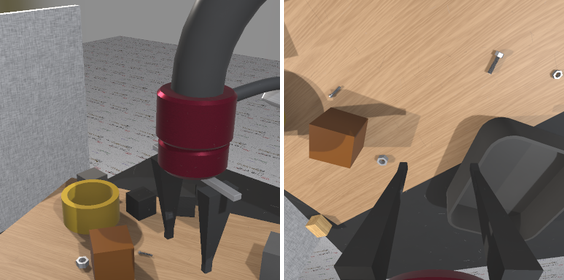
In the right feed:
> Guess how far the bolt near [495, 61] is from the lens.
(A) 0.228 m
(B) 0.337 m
A
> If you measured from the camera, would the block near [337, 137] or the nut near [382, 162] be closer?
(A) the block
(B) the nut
A
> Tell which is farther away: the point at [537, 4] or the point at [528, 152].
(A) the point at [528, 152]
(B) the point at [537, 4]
A
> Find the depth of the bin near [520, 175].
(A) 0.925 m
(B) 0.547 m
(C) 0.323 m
C
